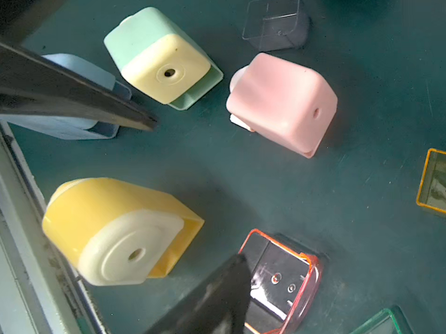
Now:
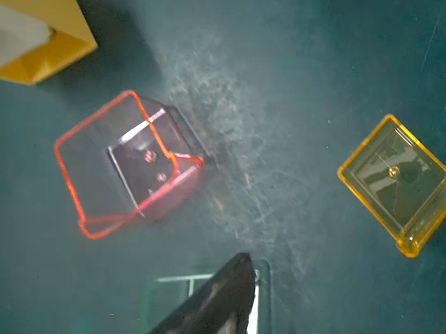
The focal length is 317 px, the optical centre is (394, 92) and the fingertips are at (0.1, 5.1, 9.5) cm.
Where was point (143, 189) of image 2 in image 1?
[284, 303]
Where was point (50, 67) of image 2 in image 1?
[176, 256]
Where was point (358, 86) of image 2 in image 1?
[398, 148]
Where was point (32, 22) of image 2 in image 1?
[173, 217]
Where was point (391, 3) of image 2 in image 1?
[392, 87]
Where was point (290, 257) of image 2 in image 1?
[410, 290]
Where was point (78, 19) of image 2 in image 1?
[186, 209]
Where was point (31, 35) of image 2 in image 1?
[175, 226]
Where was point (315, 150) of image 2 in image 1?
[390, 205]
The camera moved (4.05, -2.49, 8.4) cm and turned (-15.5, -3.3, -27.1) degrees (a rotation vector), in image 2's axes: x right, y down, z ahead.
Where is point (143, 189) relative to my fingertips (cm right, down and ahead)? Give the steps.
In image 1: (284, 303)
Lens distortion: small
Without the rotation = (284, 303) rotated by (15.5, 3.3, 27.1) degrees = (259, 138)
Disparity in x = 259 - 143 = 116 px
Pixels from centre = 259 - 394 = -135 px
Depth = (focal length * move right - pixels from centre * move ahead) / disparity = (317 * 4.05 - (-135) * 8.4) / 116 = (1283.85 - (-1134)) / 116 = 2417.85 / 116 = 20.8 cm
Right of the camera ~ -16.5 cm
Down from the camera ~ 6.0 cm
Offset = (right, down, depth) - fingertips = (-16.5, 6.0, 20.8) - (0.1, 5.1, 9.5) = (-16.6, 0.9, 11.3) cm
Would closing now pinch that exact spot? no
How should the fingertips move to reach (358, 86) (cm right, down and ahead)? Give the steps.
In image 1: (398, 148)
Lens distortion: small
Without the rotation = (398, 148) rotated by (15.5, 3.3, 27.1) degrees = (410, 65)
Disparity in x = 410 - 358 = 52 px
Pixels from centre = 410 - 394 = 16 px
Depth = (focal length * move right - pixels from centre * move ahead) / disparity = (317 * 4.05 - 16 * 8.4) / 52 = (1283.85 - 134.4) / 52 = 1149.45 / 52 = 22.1 cm
Right of the camera = (x - centre x) * depth / focal length = (358 - 394) * 22.1 / 317 = -2.5 cm
Down from the camera = (y - centre y) * depth / focal length = (86 - 92) * 22.1 / 317 = -0.4 cm
Offset = (right, down, depth) - fingertips = (-2.5, -0.4, 22.1) - (0.1, 5.1, 9.5) = (-2.6, -5.5, 12.6) cm
Would closing now pinch that exact spot? no
